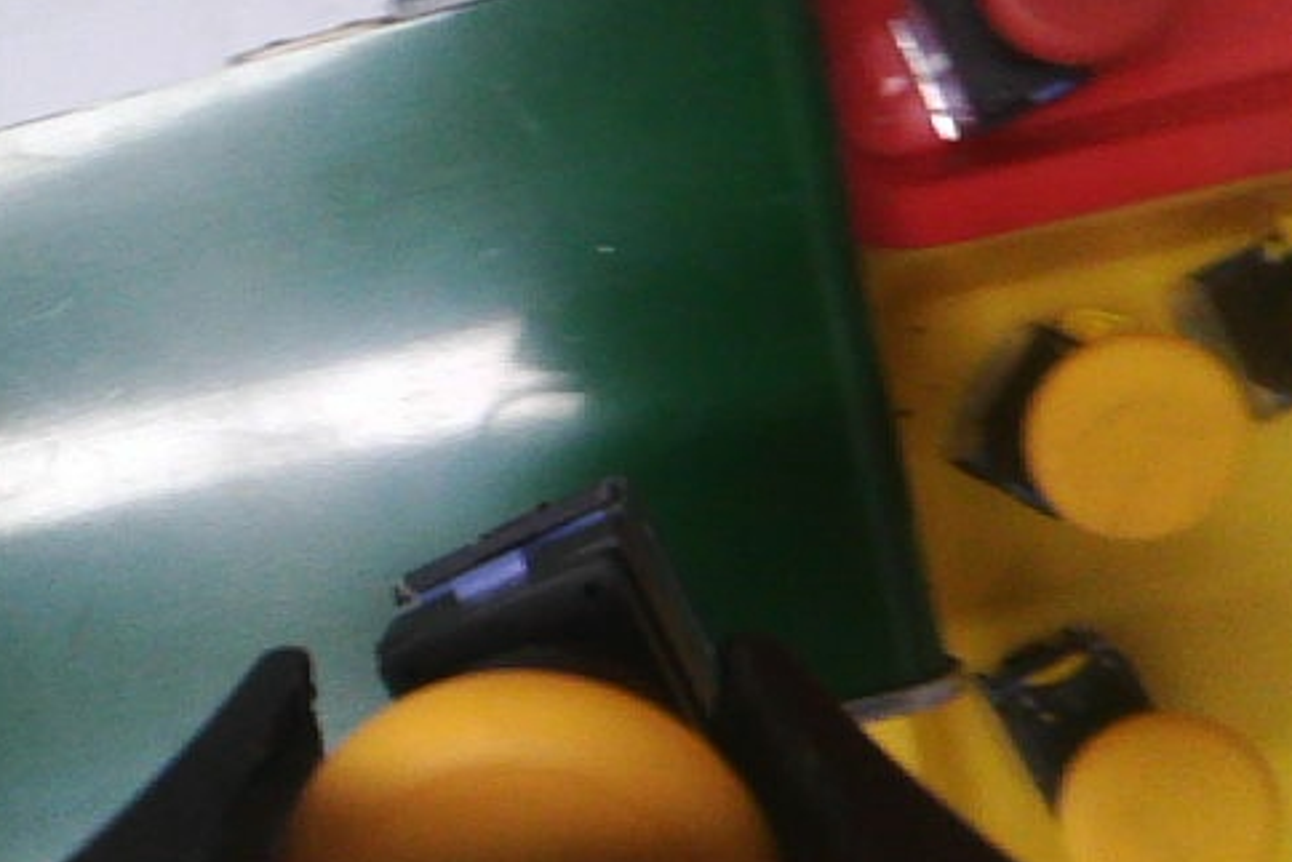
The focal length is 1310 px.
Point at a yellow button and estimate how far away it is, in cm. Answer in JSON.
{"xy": [1141, 420], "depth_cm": 23.8}
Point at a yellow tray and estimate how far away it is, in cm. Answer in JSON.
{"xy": [1242, 617], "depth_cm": 31.0}
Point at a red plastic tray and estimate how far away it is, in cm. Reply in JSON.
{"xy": [1258, 84], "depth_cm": 29.5}
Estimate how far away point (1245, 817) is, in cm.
23.8
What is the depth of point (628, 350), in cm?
25.1
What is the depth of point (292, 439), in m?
0.257
